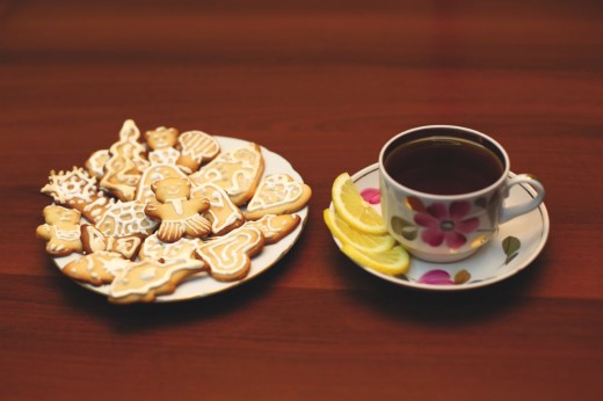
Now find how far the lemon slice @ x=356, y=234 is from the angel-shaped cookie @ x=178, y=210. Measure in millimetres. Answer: roughly 121mm
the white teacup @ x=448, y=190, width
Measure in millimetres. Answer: roughly 104mm
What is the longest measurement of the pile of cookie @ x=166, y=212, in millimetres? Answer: roughly 189mm
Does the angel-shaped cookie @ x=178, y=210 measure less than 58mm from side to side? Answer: yes
